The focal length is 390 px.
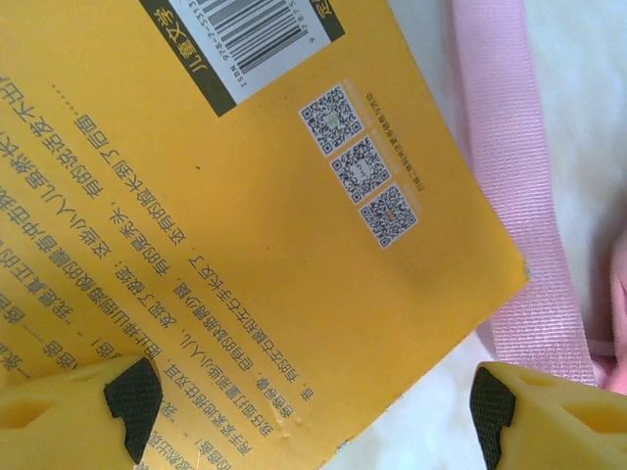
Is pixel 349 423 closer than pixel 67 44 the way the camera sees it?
No

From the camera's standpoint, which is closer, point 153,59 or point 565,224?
point 153,59

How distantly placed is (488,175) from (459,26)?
0.050m

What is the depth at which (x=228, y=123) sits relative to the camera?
0.094 m

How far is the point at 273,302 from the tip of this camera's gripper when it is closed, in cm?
2.2

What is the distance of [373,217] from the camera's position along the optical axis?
0.109m

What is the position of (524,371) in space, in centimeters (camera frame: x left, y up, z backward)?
(-4.8, -2.9, -8.4)

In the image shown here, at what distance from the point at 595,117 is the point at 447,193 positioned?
87 millimetres

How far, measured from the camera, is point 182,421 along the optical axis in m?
0.098

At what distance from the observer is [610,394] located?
2.86 inches

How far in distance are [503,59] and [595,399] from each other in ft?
0.361

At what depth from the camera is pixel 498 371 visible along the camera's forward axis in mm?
84

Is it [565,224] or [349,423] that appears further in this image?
[565,224]

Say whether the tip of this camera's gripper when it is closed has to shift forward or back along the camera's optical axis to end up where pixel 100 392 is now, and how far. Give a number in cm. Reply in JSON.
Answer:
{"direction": "back", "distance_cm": 1.9}

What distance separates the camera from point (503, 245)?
12.5 centimetres

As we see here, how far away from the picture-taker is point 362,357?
0.113 metres

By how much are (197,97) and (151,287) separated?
4.6 cm

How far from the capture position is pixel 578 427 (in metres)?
0.062

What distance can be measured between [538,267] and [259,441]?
0.112 meters

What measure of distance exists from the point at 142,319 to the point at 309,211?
49 millimetres

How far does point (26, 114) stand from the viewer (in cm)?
8.0

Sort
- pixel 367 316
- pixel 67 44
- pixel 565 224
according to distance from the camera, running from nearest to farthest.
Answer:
pixel 67 44 → pixel 367 316 → pixel 565 224

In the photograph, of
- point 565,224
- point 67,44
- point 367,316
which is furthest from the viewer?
point 565,224

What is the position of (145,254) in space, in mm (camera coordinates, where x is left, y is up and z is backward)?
(38, -4, -91)

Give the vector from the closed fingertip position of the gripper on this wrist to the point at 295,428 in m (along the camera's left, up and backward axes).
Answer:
(0.004, -0.019, -0.015)

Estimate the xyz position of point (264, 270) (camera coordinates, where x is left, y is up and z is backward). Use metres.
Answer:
(0.011, -0.008, -0.101)

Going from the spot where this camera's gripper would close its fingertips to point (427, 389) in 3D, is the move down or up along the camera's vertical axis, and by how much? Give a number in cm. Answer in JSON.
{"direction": "down", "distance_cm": 2.2}
